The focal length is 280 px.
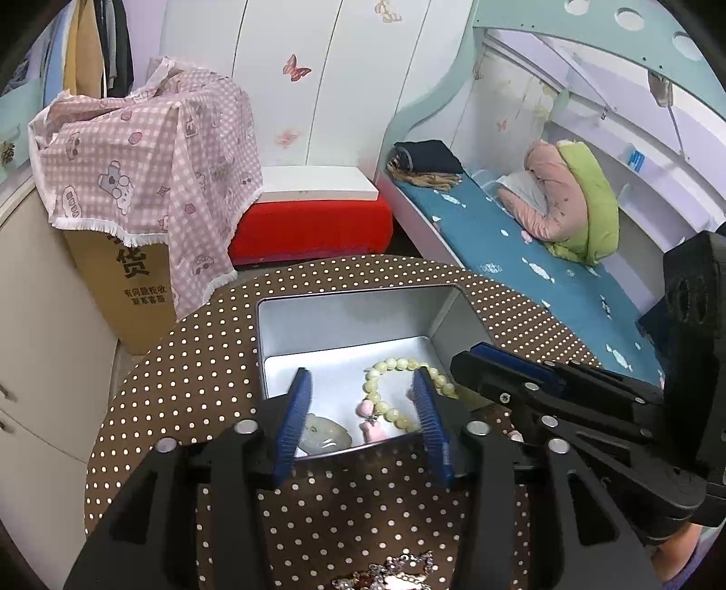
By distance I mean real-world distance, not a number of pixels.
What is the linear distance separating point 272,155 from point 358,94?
0.51 meters

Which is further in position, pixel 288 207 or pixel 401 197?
pixel 401 197

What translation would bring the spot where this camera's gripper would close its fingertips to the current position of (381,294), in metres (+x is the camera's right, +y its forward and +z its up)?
(0.011, 0.054, 0.041)

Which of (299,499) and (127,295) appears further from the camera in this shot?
(127,295)

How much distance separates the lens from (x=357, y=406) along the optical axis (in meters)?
0.19

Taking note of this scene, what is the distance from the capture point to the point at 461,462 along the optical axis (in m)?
0.07

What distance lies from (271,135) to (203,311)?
121.9 cm

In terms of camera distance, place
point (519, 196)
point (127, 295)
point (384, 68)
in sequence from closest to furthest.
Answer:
point (127, 295) → point (384, 68) → point (519, 196)

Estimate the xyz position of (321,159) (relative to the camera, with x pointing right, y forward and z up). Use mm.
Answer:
(-217, 1280, 739)

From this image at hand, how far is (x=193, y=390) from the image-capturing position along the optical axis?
0.17 meters

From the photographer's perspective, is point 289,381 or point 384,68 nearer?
point 289,381

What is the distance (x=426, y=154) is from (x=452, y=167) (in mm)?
145

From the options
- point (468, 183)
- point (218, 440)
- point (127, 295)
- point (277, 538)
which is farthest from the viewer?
point (468, 183)

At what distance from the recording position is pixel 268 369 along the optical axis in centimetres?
19.8

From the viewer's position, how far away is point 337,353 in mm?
220

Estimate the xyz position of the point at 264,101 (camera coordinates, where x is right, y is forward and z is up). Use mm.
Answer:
(-446, 953, 907)

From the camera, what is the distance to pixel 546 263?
1.04 meters

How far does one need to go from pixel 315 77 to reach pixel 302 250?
0.82 m

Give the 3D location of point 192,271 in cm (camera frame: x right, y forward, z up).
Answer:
(-40.8, 57.4, 8.0)

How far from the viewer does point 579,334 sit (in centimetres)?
77.2

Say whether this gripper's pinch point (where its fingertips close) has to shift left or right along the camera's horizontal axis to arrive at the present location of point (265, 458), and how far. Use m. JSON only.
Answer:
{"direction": "left", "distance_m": 0.028}

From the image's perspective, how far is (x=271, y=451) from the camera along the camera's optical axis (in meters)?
0.07

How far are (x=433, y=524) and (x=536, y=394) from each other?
4.79 inches

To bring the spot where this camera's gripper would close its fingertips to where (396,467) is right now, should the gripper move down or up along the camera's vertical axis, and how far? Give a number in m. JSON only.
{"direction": "down", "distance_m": 0.076}

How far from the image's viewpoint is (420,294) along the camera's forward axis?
0.20m

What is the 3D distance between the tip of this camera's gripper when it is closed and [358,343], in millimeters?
94

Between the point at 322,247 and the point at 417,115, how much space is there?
0.86 m
